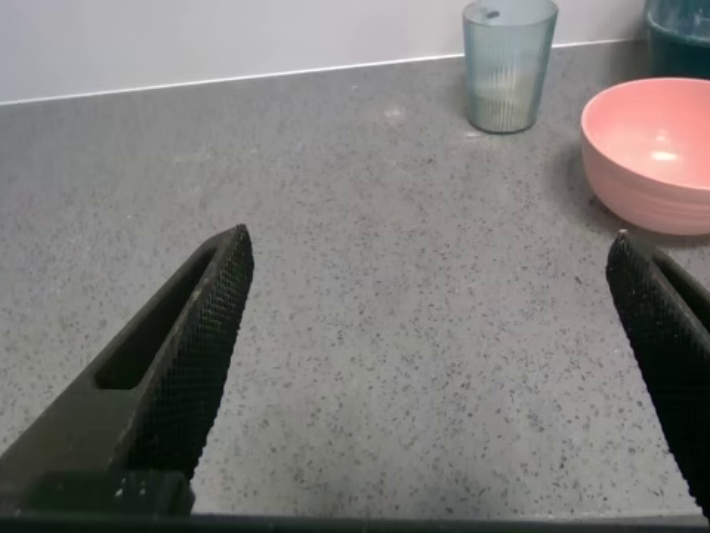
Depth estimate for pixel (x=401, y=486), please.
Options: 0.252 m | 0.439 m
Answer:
0.252 m
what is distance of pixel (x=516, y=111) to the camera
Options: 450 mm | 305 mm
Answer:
450 mm
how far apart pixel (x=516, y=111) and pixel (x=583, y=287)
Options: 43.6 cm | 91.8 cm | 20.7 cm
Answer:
20.7 cm
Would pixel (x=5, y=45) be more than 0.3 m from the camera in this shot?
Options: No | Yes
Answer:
Yes
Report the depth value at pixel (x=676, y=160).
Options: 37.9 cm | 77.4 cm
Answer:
37.9 cm
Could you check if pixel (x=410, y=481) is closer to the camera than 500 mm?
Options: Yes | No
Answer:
Yes
